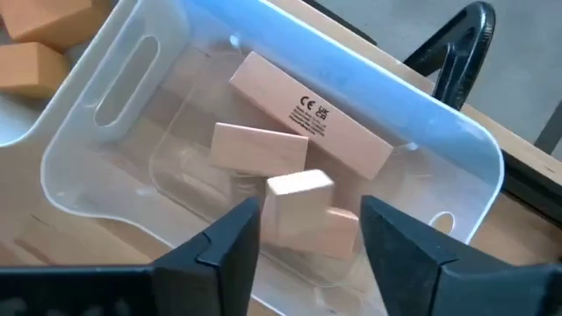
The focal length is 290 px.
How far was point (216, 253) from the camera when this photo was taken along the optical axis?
6.3 cm

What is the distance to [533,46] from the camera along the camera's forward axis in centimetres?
108.3

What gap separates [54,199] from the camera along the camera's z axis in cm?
13.9

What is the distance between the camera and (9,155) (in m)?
0.220

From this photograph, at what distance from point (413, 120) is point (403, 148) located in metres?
0.028

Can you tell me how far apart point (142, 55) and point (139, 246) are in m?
0.141

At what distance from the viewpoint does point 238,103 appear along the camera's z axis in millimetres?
217

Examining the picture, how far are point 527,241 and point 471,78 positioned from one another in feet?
0.452

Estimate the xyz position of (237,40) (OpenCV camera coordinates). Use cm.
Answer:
(-3.6, -8.7, 20.9)

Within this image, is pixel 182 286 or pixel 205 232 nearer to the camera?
pixel 182 286

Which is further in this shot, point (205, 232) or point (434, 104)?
point (434, 104)

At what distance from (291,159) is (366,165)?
5.4cm

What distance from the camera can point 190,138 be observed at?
0.726ft

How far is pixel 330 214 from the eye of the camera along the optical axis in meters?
0.178

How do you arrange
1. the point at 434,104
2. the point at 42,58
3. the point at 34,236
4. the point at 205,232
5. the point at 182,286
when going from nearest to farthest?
1. the point at 182,286
2. the point at 205,232
3. the point at 434,104
4. the point at 42,58
5. the point at 34,236

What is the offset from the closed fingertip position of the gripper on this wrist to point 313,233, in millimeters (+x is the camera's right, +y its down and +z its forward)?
(6, 28, 69)

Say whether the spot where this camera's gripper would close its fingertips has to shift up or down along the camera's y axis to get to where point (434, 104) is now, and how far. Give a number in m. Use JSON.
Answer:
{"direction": "up", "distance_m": 0.045}

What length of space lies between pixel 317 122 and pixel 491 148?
0.330 ft

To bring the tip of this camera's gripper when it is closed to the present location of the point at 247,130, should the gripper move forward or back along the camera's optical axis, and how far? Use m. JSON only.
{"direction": "forward", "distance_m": 0.073}

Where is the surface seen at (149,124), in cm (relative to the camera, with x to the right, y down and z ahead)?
(-10.7, -2.7, 22.2)

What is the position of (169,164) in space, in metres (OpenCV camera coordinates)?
(-0.090, 0.004, 0.220)

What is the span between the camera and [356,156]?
0.643 ft

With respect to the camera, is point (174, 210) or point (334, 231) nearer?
point (334, 231)

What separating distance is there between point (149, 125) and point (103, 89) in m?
0.077

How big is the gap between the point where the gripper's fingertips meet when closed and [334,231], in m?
0.076

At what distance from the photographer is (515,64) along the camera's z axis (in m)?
1.079

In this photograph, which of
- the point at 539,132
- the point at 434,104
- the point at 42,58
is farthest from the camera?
the point at 539,132
